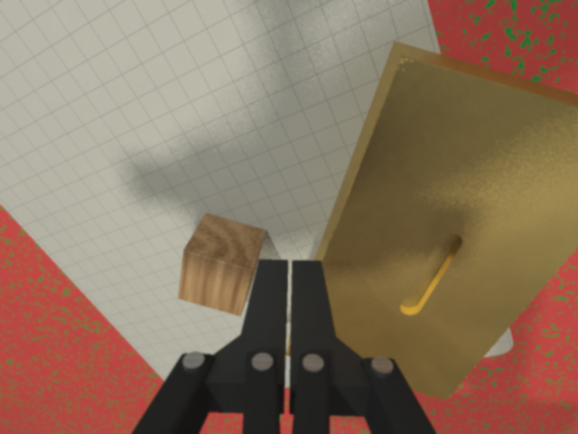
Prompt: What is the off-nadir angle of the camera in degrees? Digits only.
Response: 34

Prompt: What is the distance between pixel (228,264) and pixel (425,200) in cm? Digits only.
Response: 8.0

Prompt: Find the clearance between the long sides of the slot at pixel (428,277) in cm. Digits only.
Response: 0.9

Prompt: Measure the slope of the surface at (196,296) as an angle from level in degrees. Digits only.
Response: 0

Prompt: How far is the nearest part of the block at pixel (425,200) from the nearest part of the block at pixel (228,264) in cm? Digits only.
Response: 2.6

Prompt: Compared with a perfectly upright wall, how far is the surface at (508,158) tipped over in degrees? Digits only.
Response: 90

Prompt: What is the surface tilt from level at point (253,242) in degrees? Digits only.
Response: 90

